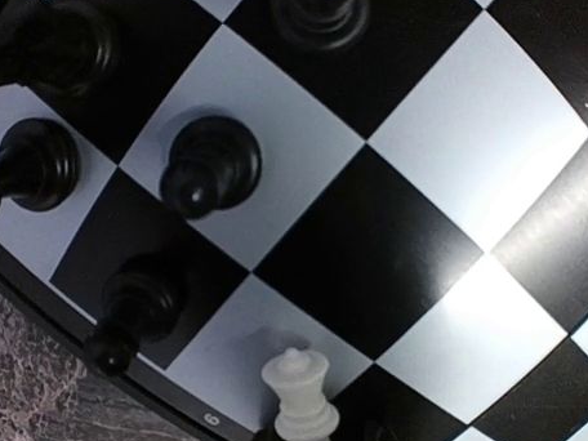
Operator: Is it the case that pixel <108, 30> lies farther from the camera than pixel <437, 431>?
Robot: Nope
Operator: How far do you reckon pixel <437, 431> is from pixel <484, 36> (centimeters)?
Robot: My estimate is 8.6 centimetres.
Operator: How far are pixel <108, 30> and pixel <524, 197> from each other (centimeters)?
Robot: Looks like 7.9 centimetres.
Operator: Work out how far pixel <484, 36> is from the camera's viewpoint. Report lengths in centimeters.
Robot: About 6.6 centimetres from the camera.
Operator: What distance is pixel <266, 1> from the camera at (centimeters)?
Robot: The depth is 6.6 centimetres.
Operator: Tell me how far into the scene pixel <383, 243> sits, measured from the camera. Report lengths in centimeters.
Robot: I'd estimate 7.8 centimetres.
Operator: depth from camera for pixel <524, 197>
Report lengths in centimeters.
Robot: About 7.5 centimetres.
